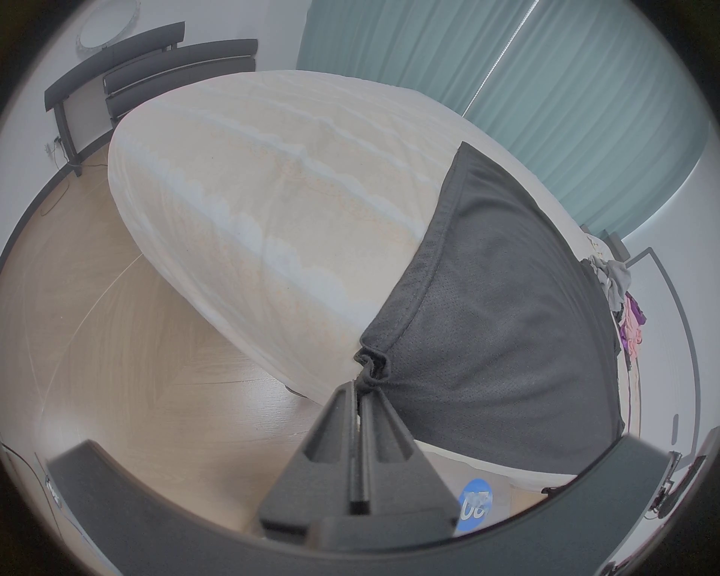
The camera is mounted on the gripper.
Depth reading at the spot at pixel x=369, y=249? Answer in a sentence.
The depth of the spot at pixel x=369, y=249 is 11cm.

The spot at pixel x=482, y=185 — depth? Answer in a sentence.
From where the picture was taken, the spot at pixel x=482, y=185 is about 22cm away.

The spot at pixel x=269, y=387 vs the spot at pixel x=335, y=356: is the first one nearer the camera?
No

For this image, determine the depth of the spot at pixel x=217, y=131. Answer in a sentence.
Seen from the camera, the spot at pixel x=217, y=131 lies at a depth of 12cm.

Find the depth of the spot at pixel x=194, y=342. Answer in a sentence.
As far as I can tell, the spot at pixel x=194, y=342 is 39cm from the camera.

How much distance separates the camera from the spot at pixel x=501, y=216? Answer in a sentence.
The depth of the spot at pixel x=501, y=216 is 19cm.

